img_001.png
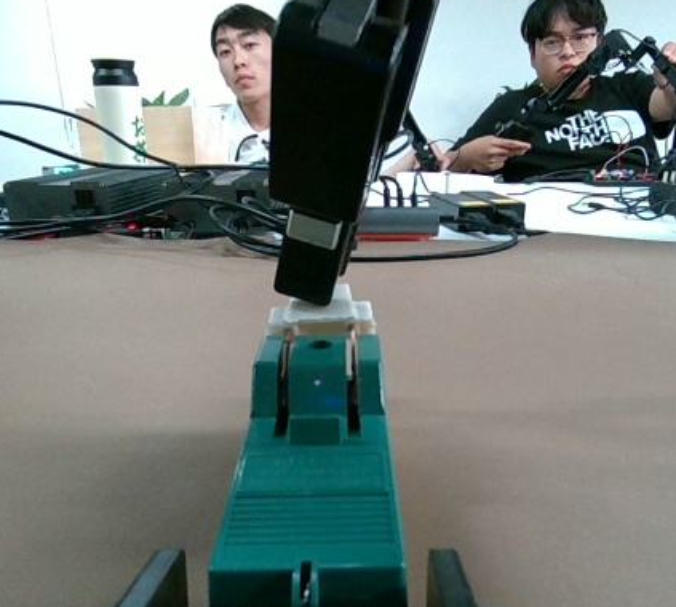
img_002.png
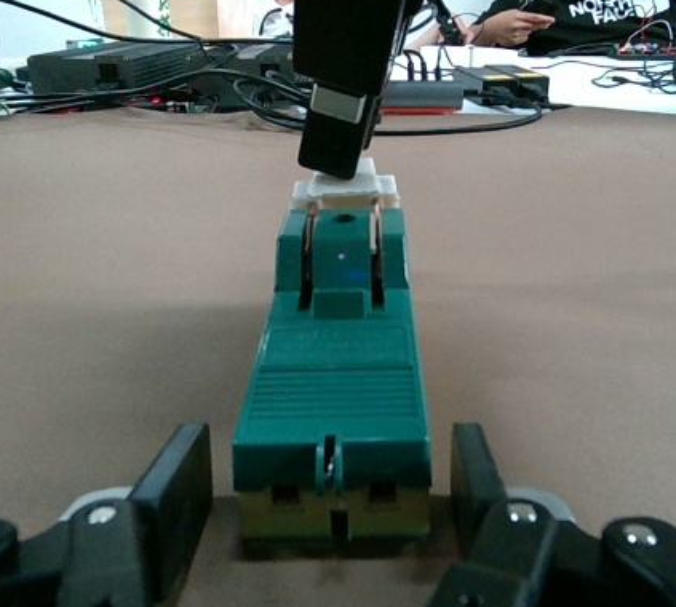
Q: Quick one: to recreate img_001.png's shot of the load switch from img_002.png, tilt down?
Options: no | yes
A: no
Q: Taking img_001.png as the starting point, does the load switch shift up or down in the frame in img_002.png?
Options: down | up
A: up
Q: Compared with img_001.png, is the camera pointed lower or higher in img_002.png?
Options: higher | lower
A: lower
